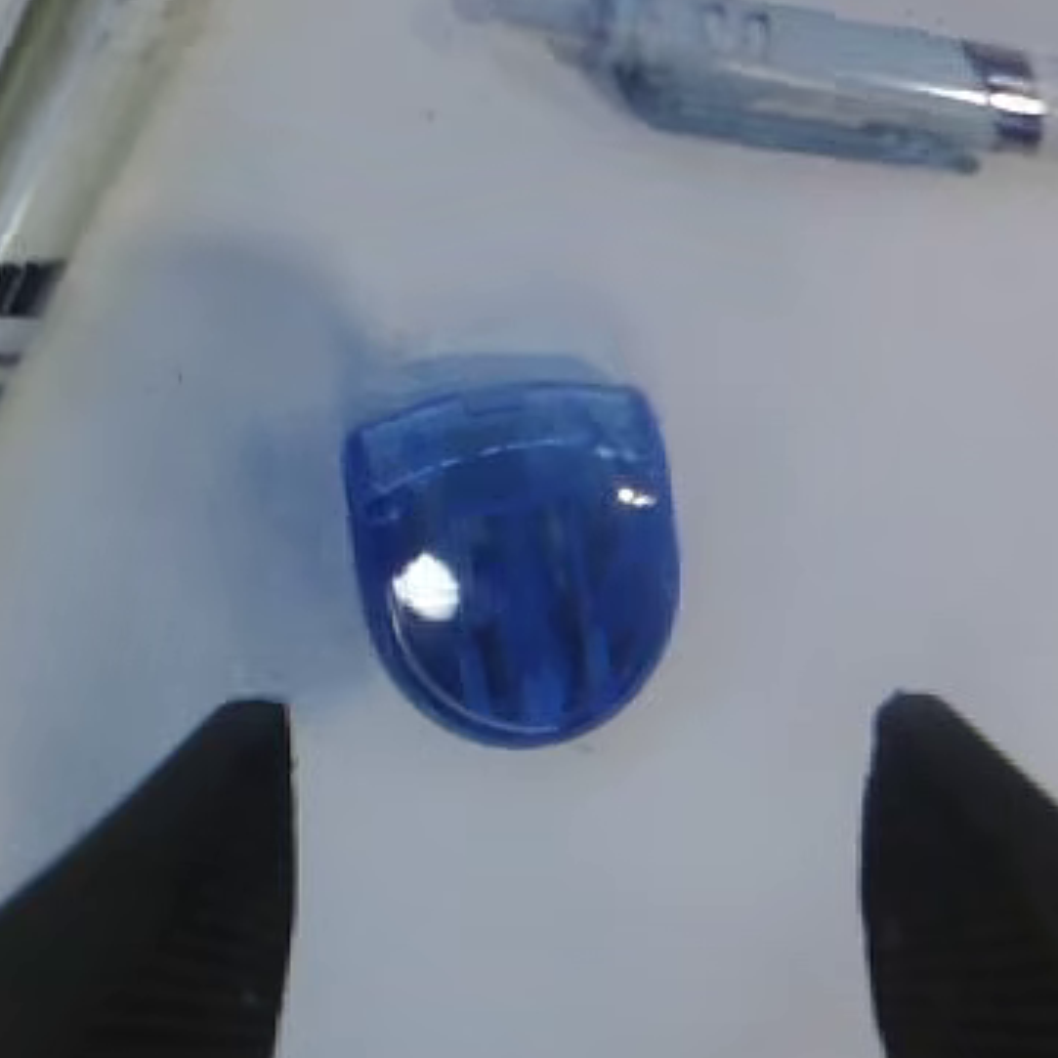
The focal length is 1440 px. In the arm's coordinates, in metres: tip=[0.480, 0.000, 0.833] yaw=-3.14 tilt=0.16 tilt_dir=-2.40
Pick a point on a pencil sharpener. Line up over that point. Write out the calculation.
Pencil sharpener: at (511, 543)
Where the gripper would land: (532, 608)
Gap right in the picture ~ -0.002 m
Gap up in the picture ~ 0.007 m
Picture right, in the arm's axes = (cos(yaw), sin(yaw)) = (cos(-3.14), sin(-3.14)) = (-1.000, -0.002)
Picture up, in the arm's axes = (-sin(yaw), cos(yaw)) = (0.002, -1.000)
Move = gap right * picture right + gap up * picture up = -0.002 * (-1.000, -0.002) + 0.007 * (0.002, -1.000) = (0.002, -0.007) m
Target = tip + move = (0.480, 0.000) + (0.002, -0.007) = (0.482, -0.007) m
Distance to move = sqrt(0.002**2 + (-0.007)**2) = 0.007 m
Lined up before the move (within 0.02 m)? 0.007 < 0.02, so yes
